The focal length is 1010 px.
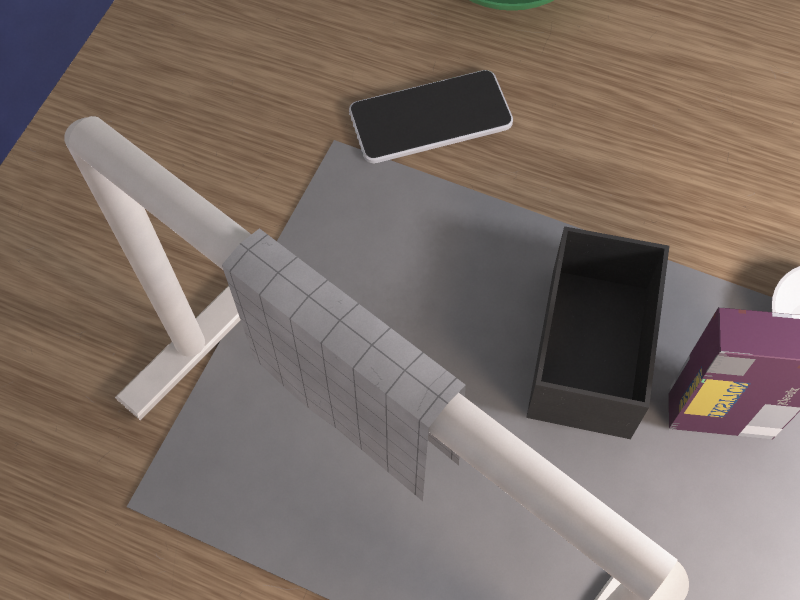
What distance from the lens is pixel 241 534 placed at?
855 mm

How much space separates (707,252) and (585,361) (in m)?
0.171

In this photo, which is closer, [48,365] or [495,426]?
[495,426]

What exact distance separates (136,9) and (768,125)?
68.8cm

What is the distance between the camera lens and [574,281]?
0.953 m

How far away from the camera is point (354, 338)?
1.809 ft

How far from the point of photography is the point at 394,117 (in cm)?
103.4

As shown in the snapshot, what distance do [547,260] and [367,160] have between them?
207 mm

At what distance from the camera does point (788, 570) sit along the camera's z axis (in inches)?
32.83

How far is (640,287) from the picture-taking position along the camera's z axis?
3.112ft

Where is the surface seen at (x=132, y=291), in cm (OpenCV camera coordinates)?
(-25.4, -0.8, 96.3)

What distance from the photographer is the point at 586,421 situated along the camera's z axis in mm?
872

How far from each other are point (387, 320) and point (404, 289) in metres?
0.036

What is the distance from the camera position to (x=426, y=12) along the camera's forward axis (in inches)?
43.67

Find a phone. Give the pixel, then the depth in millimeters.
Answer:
(430, 116), 1034 millimeters

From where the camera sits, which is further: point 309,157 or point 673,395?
point 309,157

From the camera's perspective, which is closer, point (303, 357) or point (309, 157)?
point (303, 357)

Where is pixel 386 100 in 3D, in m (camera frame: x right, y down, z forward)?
(-0.014, -0.206, 1.044)
